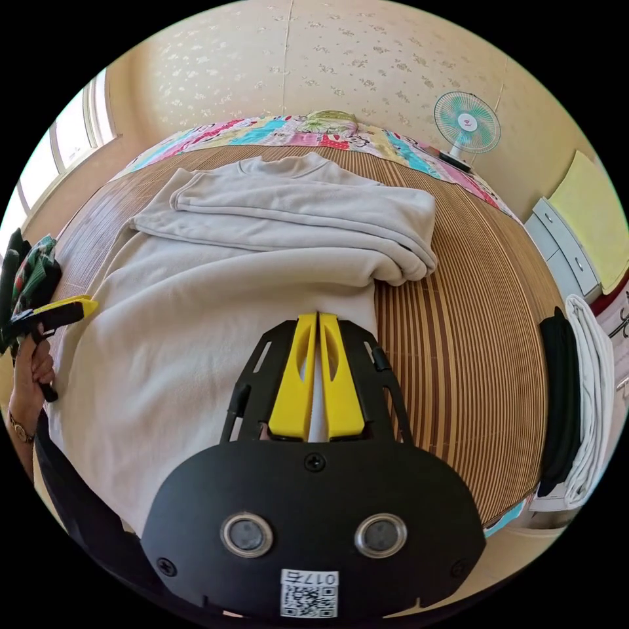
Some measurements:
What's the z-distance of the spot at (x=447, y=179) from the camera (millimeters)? 499 mm
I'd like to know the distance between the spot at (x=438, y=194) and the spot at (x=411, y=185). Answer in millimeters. 87 mm
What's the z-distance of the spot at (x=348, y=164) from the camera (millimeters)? 418 mm
